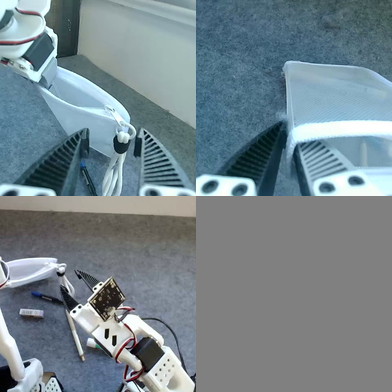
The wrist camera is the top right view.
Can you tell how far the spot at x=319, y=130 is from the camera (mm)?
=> Around 107mm.
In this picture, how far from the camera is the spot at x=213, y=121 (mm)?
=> It's about 293mm away.
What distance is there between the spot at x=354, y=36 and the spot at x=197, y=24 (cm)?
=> Looks like 26.5cm.
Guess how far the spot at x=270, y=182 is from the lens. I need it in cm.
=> Around 9.2cm.
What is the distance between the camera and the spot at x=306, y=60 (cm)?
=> 30.6cm from the camera.
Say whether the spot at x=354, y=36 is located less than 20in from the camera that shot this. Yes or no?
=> yes
